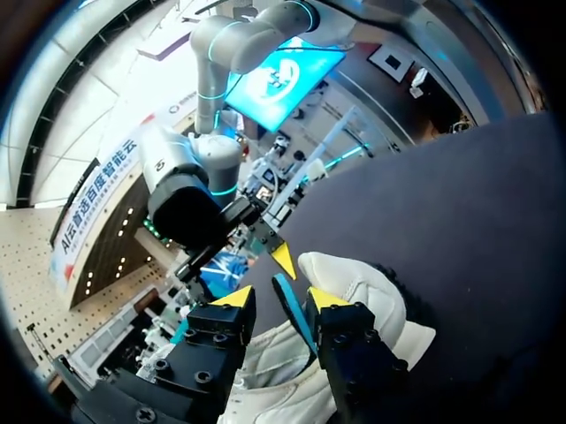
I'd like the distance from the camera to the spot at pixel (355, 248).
11.5 inches from the camera.
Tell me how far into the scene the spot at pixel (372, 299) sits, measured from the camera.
It's 3.8 inches away.
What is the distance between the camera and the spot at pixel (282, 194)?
Maybe 98.9 inches.
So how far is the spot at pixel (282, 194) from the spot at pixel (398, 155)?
Roughly 86.3 inches in a straight line.
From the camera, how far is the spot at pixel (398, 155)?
13.4 inches from the camera.
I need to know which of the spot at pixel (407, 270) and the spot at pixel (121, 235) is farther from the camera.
The spot at pixel (121, 235).
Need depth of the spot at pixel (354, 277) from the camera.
Its depth is about 4.1 inches.
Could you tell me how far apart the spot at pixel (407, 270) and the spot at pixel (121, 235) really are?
Straight line: 318.3 inches.
